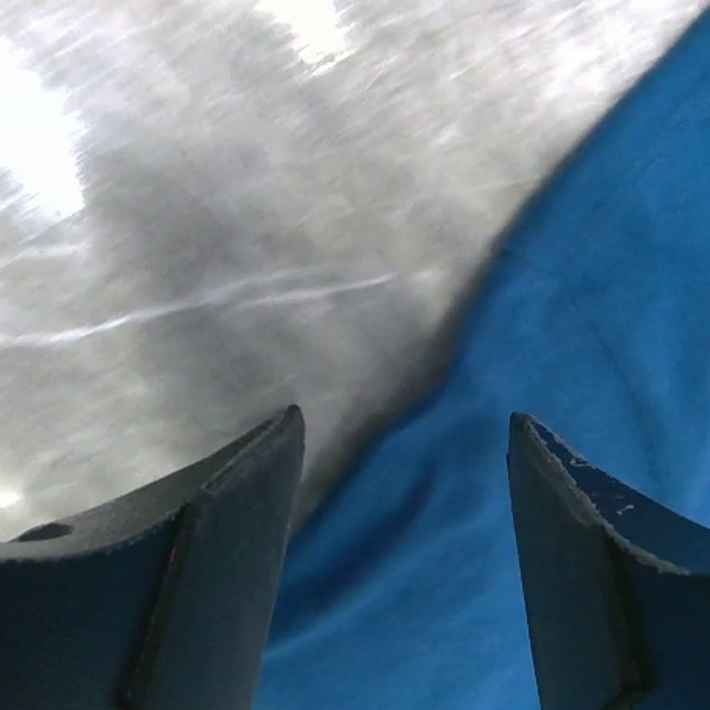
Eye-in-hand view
Q1. If the gripper moves 100 millimetres in the direction it points, is it still short of the blue cloth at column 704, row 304, or not?
A1. no

Q2. The blue cloth, relative to the gripper: left side or right side? Use a full sentence.
A2. In the photo, the blue cloth is found to the right of the gripper.

